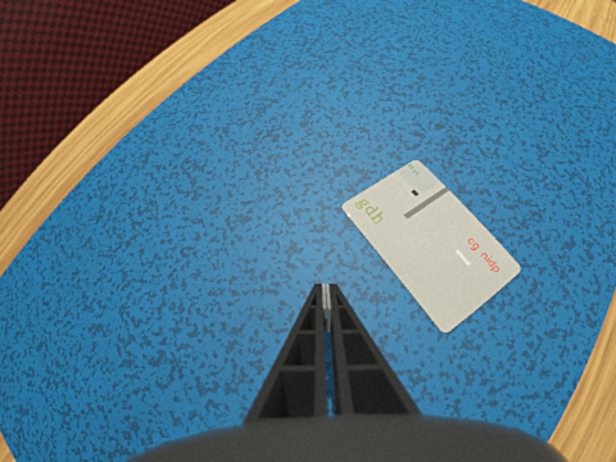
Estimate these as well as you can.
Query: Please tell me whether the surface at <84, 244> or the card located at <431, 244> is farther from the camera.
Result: The surface at <84, 244>.
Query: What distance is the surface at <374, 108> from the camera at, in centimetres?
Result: Around 23.2cm.
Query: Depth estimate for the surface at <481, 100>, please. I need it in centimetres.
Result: Around 22.4cm.
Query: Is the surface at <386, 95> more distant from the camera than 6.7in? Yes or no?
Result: Yes.
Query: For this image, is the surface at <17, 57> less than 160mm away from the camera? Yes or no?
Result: No.
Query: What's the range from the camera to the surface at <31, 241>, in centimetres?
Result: Around 22.8cm.
